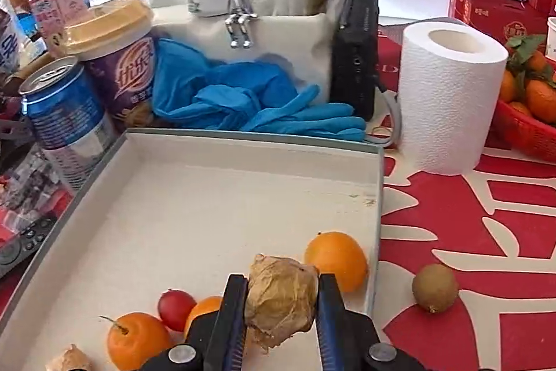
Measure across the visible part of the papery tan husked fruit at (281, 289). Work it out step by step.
Physical size: about 3.0 cm
Opposite edges: (276, 346), (285, 257)
Size in the image = sqrt((285 - 276)^2 + (346 - 257)^2) = 89 px
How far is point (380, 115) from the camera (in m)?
0.319
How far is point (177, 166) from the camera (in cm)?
28.4
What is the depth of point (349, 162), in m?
0.243
